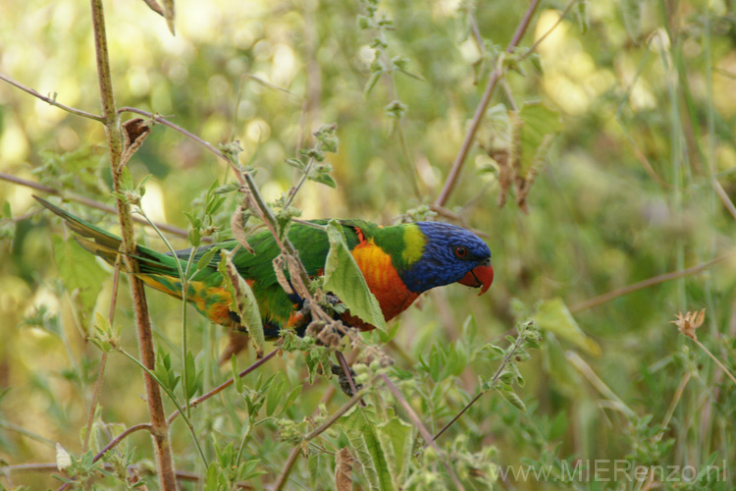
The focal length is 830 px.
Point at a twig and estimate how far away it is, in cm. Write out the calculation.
Pixel: (103, 356)
Opposite edges: (85, 451), (119, 256)
Size in pixels = √((119 - 85)² + (451 - 256)²) = 198 px
Actual size ≈ 10.5 cm
Depth = focal length · actual size / size in pixels = 830 · 10.5 / 198 = 44.0 cm
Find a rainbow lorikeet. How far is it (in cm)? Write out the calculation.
Pixel: (370, 247)
Opposite edges: (79, 244), (492, 267)
Size in pixels = √((492 - 79)² + (267 - 244)²) = 414 px
Actual size ≈ 28.0 cm
Depth = focal length · actual size / size in pixels = 830 · 28.0 / 414 = 56.1 cm
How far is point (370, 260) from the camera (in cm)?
56.3
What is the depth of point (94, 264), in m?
0.505
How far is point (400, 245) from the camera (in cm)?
57.1
